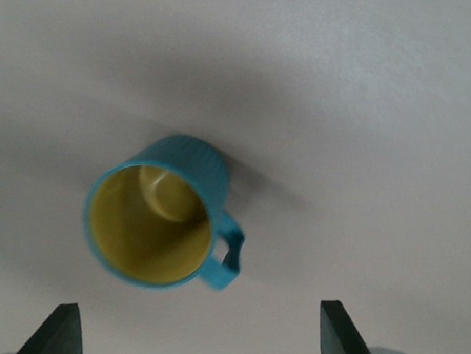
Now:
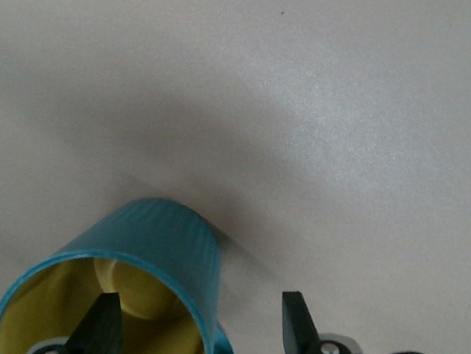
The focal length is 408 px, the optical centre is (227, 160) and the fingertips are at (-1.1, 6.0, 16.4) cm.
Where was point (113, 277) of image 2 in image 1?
[155, 191]
